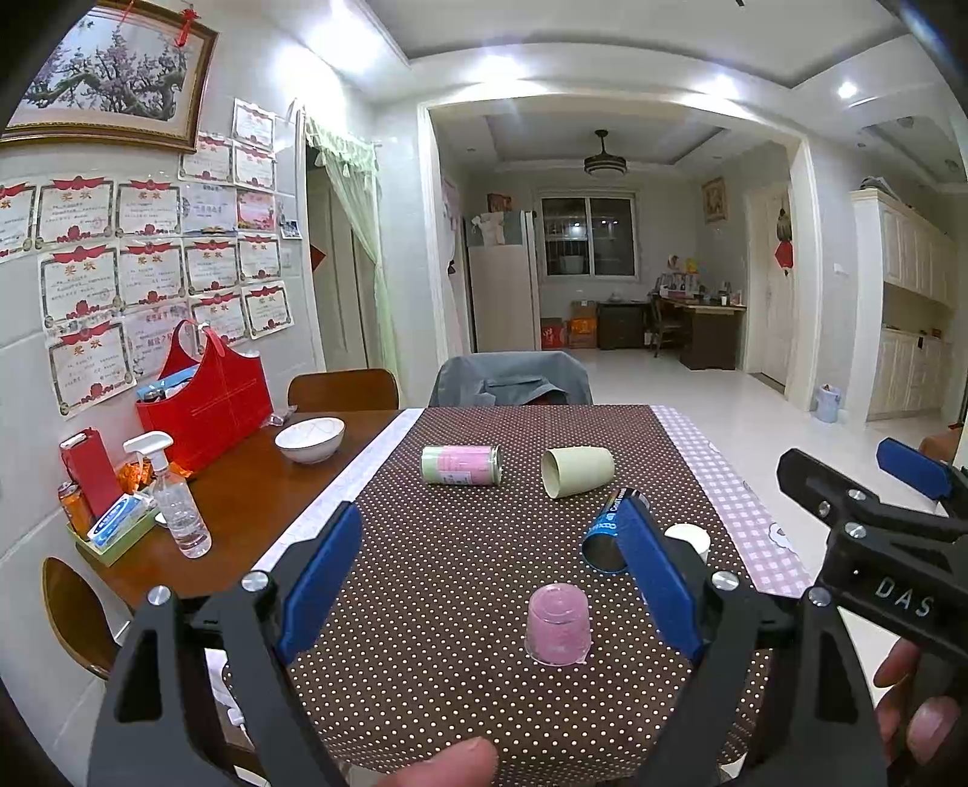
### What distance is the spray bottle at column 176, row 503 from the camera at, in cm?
41.4 cm

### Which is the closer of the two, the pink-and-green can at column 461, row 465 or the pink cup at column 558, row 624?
the pink cup

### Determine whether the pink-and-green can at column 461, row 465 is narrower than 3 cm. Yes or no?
no

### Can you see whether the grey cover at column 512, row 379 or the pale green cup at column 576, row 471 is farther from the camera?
the grey cover

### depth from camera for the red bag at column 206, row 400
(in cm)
76.2 cm

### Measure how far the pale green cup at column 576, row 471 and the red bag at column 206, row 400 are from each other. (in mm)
890 mm

